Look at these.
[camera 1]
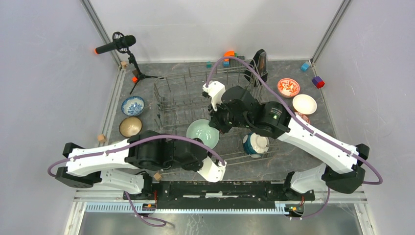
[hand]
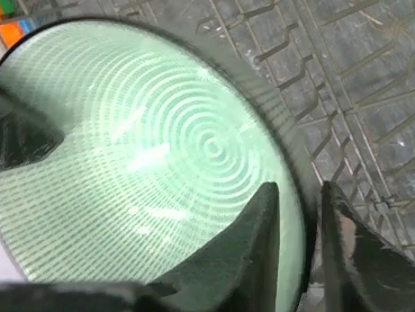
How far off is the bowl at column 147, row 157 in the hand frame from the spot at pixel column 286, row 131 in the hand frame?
about 0.074 m
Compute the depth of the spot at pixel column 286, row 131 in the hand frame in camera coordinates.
about 0.117 m
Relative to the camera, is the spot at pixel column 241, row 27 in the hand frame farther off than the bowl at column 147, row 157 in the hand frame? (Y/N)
Y
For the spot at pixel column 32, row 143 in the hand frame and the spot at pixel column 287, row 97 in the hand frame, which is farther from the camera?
the spot at pixel column 287, row 97 in the hand frame
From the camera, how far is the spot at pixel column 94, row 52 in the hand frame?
about 0.147 m
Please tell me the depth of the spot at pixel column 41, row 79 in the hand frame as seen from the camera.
about 0.155 m
